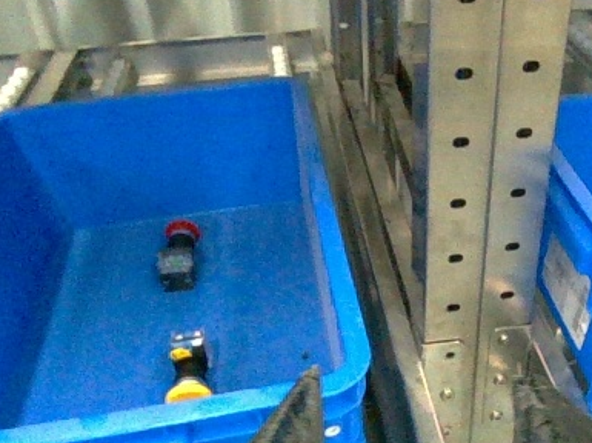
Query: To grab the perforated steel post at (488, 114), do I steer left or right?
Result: Right
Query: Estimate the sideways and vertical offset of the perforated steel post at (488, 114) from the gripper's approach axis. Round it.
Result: Right by 3 inches and down by 2 inches
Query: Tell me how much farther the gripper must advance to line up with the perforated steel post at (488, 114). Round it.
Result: 13 inches
